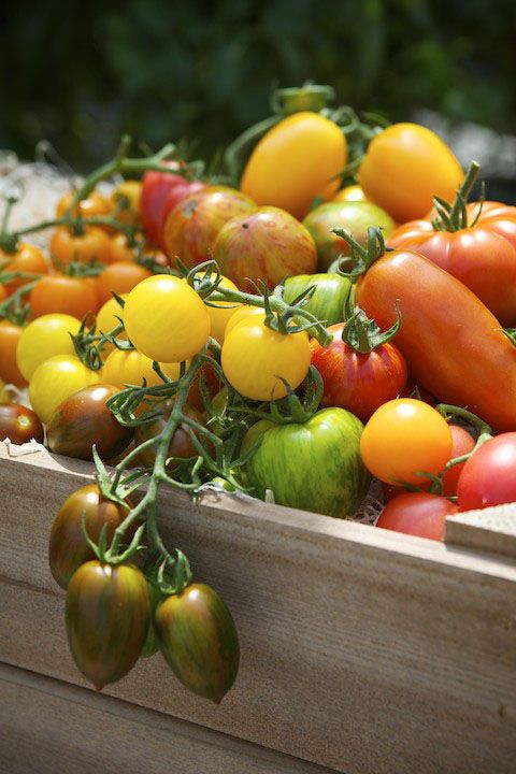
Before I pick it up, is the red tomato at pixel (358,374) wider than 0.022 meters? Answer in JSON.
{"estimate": true}
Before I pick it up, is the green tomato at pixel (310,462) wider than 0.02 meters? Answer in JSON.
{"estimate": true}
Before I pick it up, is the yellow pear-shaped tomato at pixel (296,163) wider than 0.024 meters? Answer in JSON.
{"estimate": true}
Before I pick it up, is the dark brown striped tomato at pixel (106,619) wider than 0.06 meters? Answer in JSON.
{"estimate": false}
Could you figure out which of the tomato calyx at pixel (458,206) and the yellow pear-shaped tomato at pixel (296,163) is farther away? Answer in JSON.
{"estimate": "yellow pear-shaped tomato"}
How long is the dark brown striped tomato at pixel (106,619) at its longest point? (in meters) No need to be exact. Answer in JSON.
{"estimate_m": 0.05}
